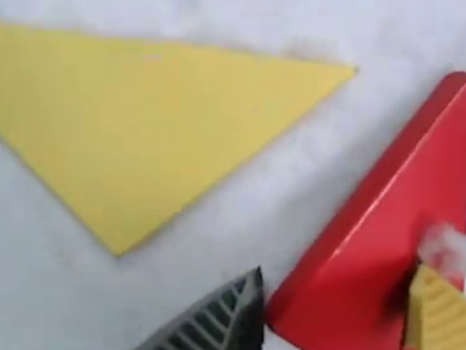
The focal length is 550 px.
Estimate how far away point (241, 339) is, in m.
0.107
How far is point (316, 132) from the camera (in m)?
0.121
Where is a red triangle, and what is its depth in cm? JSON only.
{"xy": [338, 307], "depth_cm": 12.6}
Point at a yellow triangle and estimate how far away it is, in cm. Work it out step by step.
Position in the image: (129, 125)
Edges: (109, 248), (131, 39)
Size in the image = sqrt((131 - 109)**2 + (248 - 39)**2) = 210 px
True size ~ 4.7 cm
Distance from the camera = focal length * true size / size in the image = 550 * 4.7 / 210 = 12.3 cm
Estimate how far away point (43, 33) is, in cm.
11.5
